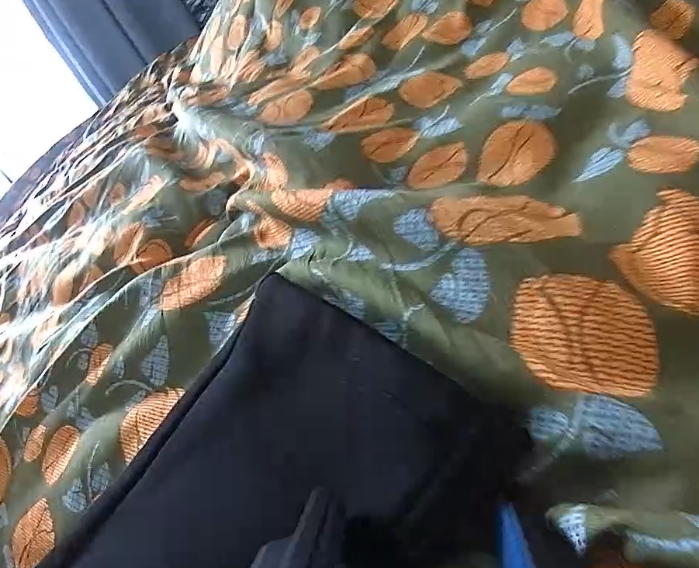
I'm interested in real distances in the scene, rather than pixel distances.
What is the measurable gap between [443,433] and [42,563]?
22.9 cm

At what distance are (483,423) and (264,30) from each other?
483mm

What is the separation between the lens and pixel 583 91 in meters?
0.204

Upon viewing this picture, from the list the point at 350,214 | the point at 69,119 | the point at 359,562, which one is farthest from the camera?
the point at 69,119

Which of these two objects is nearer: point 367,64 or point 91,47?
point 367,64

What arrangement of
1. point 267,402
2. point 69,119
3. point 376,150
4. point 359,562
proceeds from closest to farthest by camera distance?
point 359,562, point 267,402, point 376,150, point 69,119

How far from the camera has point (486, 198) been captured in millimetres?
192

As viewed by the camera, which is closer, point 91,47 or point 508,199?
point 508,199

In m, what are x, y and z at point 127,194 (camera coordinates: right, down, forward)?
(-0.233, -0.102, 0.458)

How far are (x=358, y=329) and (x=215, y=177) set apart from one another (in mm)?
239

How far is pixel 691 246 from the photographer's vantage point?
12.3 centimetres

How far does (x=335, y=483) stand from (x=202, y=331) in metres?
0.133

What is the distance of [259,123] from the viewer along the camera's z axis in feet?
1.129

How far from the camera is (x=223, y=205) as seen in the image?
325 mm

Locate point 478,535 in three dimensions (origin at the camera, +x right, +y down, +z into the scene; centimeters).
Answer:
(3.3, 6.5, 10.8)

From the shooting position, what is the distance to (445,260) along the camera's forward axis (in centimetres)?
16.9

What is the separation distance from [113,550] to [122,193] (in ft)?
1.292

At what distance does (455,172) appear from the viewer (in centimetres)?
21.6

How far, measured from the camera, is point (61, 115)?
66.14 inches

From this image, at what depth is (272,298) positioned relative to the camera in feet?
0.672

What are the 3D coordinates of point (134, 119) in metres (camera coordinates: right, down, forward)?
(-0.386, -0.308, 0.759)

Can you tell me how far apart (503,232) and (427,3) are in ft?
0.802
